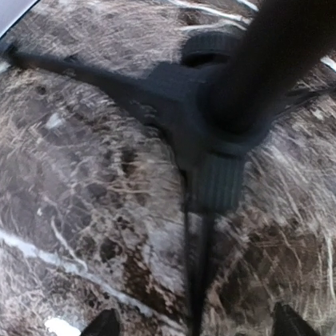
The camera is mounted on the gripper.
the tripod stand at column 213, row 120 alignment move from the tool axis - Right 0.003m and up 0.073m.
